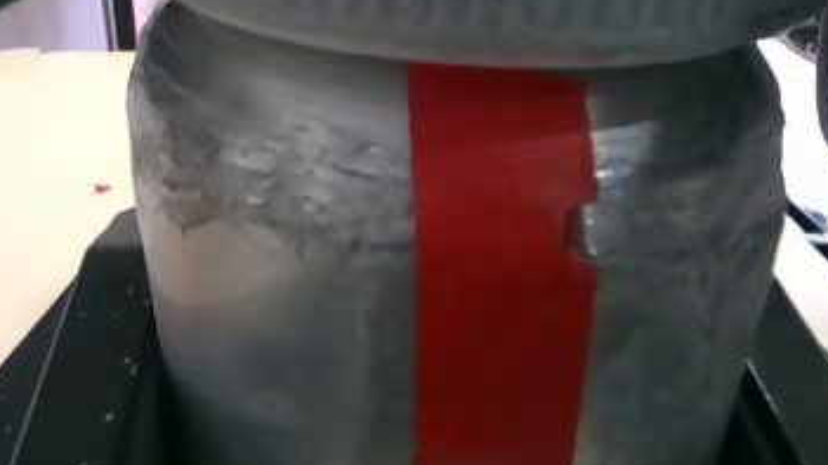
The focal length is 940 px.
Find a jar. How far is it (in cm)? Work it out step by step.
Position in the image: (449, 421)
Endpoints: (145, 254), (772, 254)
Span in the image = 772 - 145 = 627 px
Real span ≈ 4.1 cm
Distance = focal length · real span / span in the image = 940 · 4.1 / 627 = 6.1 cm
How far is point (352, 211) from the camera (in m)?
0.054
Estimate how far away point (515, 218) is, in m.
0.054
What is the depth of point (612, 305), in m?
0.055
